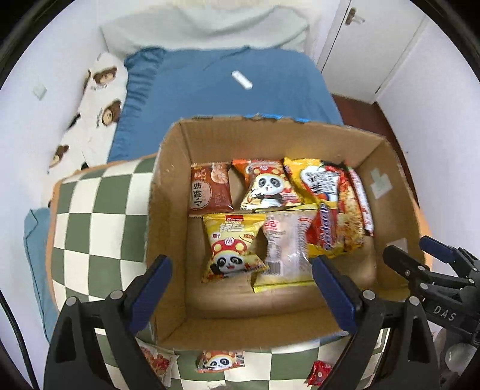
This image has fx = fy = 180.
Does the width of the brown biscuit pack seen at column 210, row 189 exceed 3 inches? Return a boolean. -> False
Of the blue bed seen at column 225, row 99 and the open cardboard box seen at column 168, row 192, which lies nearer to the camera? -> The open cardboard box
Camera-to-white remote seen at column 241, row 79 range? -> 33.0 inches
